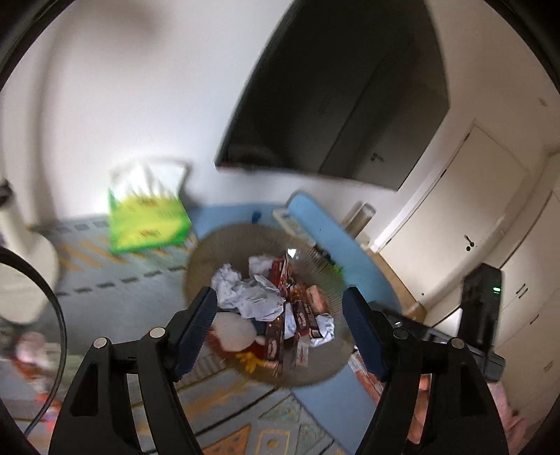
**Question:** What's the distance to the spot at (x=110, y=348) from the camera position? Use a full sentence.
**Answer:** From the lens, the spot at (x=110, y=348) is about 2.2 inches away.

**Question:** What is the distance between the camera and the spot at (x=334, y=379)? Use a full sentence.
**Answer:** The distance between the lens and the spot at (x=334, y=379) is 11.3 inches.

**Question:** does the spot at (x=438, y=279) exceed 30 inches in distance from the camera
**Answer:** Yes.

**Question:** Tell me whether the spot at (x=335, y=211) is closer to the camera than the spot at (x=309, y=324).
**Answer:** No.

